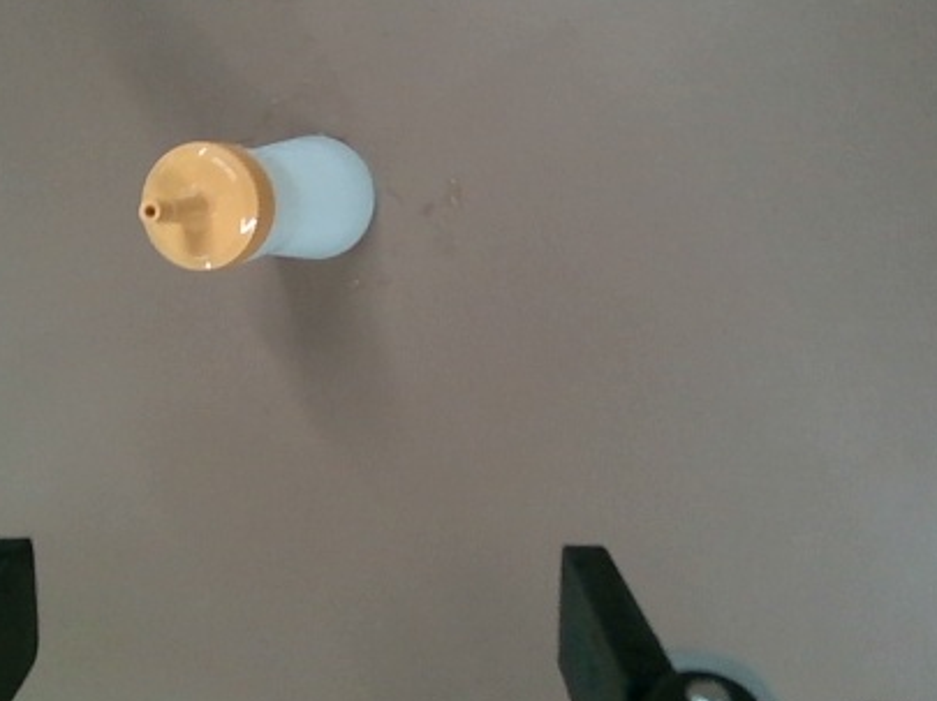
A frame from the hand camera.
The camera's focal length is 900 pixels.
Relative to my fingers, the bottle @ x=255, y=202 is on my left.
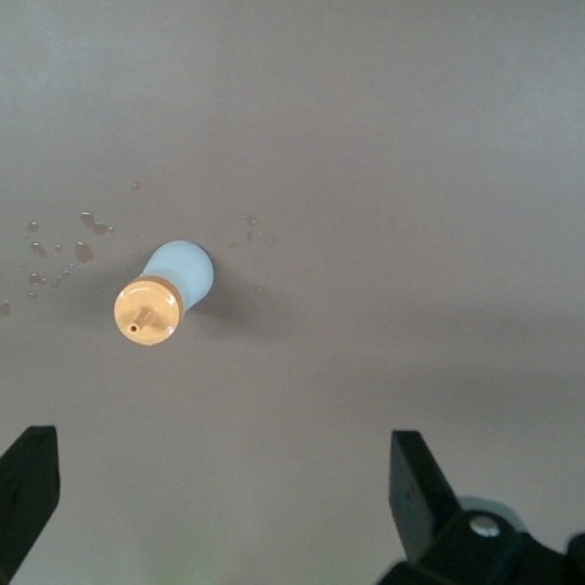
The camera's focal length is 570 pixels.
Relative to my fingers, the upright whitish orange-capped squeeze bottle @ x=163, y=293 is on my left.
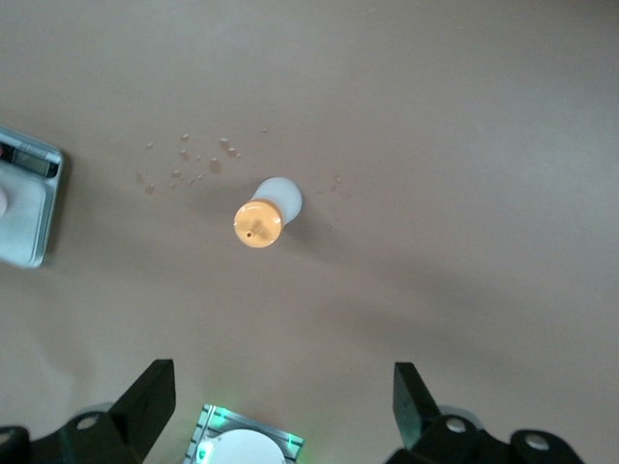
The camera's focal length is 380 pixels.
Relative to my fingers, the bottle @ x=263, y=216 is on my left.
